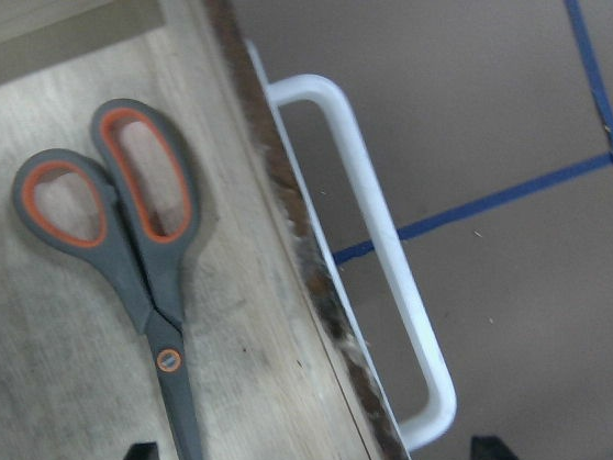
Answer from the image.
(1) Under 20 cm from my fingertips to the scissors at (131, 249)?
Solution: Yes.
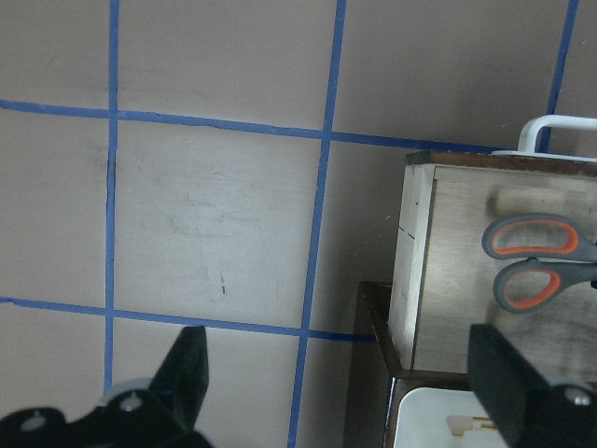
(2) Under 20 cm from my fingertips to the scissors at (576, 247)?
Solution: No.
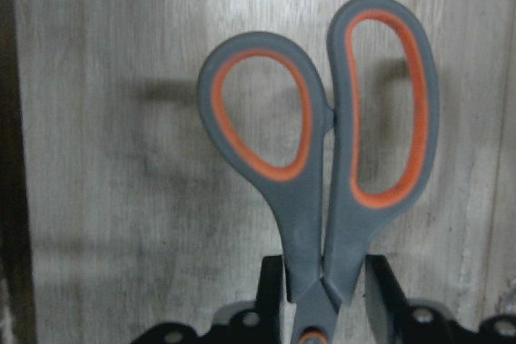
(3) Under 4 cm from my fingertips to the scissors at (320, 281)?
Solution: Yes.
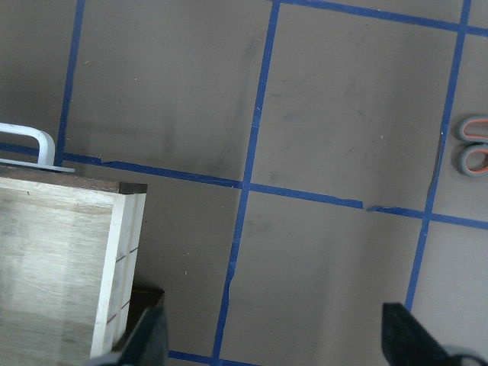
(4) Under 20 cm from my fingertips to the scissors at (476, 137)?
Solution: No.
